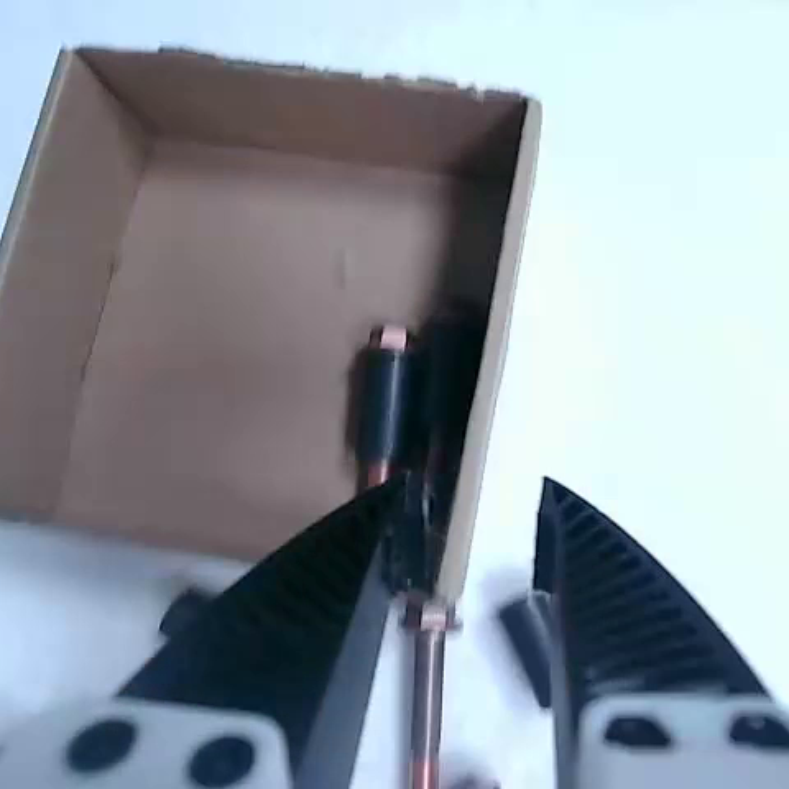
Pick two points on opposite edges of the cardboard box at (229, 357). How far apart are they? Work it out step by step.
Real size ≈ 15.6 cm
Opposite edges: (198, 549), (278, 66)
Size in pixels = √((278 - 198)² + (549 - 66)²) = 490 px
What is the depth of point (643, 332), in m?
0.26
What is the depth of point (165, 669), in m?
0.09
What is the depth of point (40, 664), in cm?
24.7
